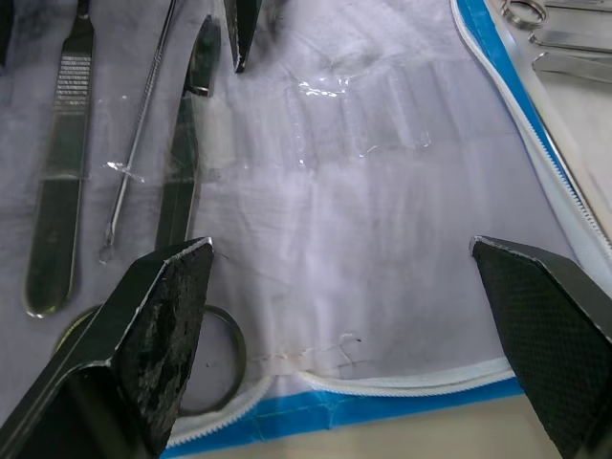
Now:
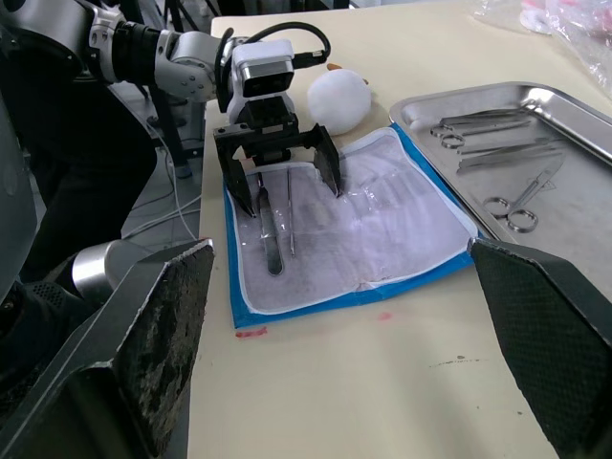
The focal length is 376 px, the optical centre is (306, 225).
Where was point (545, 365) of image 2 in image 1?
on the gripper
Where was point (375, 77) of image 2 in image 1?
out of view
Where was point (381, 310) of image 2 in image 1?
[319, 453]
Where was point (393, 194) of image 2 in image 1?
[409, 117]
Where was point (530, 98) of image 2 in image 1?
out of view
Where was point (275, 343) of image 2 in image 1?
out of view
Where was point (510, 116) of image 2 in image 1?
out of view
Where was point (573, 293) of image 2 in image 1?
on the gripper
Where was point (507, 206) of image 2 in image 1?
out of view
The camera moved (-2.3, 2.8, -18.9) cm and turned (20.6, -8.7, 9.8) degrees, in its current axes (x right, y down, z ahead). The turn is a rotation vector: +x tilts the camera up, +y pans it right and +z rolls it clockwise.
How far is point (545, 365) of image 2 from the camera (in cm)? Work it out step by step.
Same point in image 1: it moves with the camera, so can't triangulate
Depth ≈ 7.0 cm
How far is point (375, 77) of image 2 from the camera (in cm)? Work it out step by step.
Same point in image 1: out of view, so can't triangulate
Depth ≈ 49.3 cm
